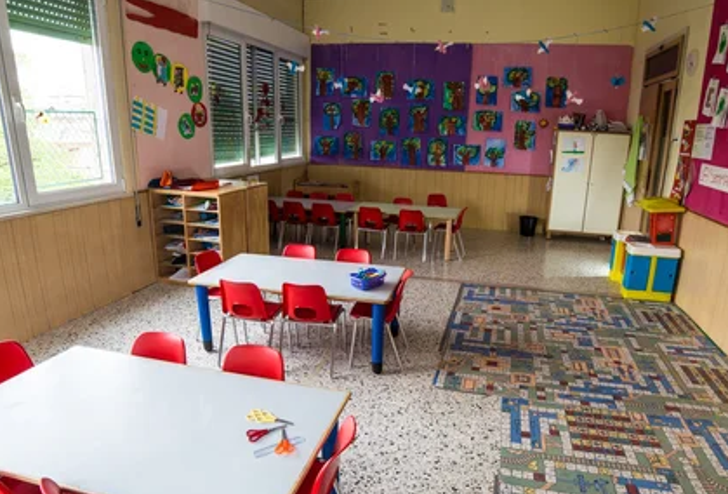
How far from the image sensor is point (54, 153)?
4.42 meters

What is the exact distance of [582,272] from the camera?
6.14 m

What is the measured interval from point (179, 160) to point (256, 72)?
2.43 m

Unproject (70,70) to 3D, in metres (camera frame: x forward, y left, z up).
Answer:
(4.53, 2.62, 1.58)

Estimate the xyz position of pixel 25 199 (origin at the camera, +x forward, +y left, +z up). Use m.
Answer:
(4.11, 2.74, 0.39)

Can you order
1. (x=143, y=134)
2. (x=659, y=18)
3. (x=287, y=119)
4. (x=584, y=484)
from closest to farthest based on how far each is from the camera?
(x=584, y=484) < (x=143, y=134) < (x=659, y=18) < (x=287, y=119)

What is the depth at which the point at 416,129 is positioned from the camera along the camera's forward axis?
874 centimetres

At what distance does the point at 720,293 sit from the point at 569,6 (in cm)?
562

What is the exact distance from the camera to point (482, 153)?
28.0 feet

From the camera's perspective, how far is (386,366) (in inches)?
148

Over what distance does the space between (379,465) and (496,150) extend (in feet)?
22.6

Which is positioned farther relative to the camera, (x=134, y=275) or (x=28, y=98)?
(x=134, y=275)

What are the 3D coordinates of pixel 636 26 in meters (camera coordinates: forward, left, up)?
(7.42, -4.34, 3.48)

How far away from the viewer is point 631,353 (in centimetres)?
388

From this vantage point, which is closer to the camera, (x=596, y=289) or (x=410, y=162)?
(x=596, y=289)

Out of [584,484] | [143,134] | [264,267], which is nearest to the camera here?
[584,484]

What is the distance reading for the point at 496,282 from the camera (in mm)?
5644

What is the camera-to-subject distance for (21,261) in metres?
4.07

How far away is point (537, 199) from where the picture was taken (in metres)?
8.40

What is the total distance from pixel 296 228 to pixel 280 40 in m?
2.97

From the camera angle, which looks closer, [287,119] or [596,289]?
[596,289]

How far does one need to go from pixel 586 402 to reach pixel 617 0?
7.00 meters

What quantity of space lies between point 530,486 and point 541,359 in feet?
4.88
